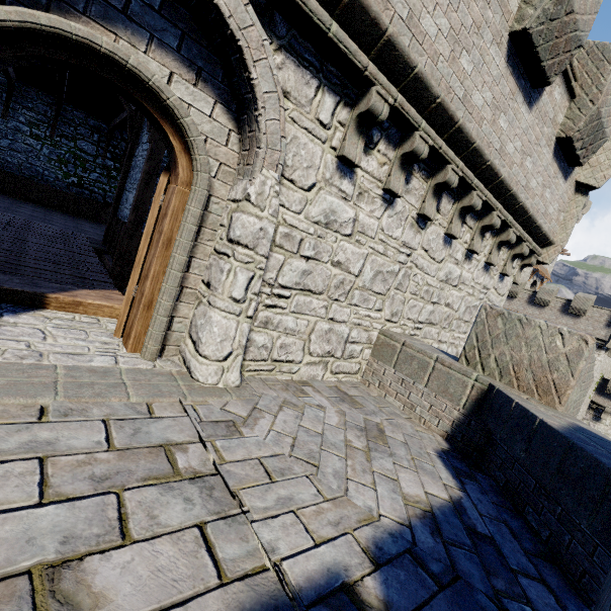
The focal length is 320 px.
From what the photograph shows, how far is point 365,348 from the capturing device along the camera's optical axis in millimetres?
5736

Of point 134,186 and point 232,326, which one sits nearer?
point 232,326

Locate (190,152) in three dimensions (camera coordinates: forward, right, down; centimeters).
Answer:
(342, -122, -164)

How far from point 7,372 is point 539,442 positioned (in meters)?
4.81

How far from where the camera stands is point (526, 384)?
4.29 metres

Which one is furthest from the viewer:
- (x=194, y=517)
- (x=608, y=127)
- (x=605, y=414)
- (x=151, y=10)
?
(x=605, y=414)

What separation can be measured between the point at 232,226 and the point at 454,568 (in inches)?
142

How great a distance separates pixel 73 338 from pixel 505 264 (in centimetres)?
877

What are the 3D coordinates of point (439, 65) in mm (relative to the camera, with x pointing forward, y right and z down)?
(4158, 1739, -3123)

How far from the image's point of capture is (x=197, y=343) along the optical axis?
3710 mm

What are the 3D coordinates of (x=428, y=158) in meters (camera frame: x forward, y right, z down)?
(5.14, 1.96, -2.35)

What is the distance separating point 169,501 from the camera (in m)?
2.06

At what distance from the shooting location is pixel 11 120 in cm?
1461

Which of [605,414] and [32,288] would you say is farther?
[605,414]

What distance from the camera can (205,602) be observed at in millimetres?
1599

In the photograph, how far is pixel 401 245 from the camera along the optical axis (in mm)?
5431

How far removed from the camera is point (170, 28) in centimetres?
301

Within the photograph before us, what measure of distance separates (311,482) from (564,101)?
853 centimetres

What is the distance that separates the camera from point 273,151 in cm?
343

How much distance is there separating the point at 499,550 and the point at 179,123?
489cm

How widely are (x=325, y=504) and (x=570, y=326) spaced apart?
3910cm

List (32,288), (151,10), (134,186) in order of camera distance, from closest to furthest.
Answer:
(151,10), (32,288), (134,186)

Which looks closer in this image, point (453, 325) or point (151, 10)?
point (151, 10)
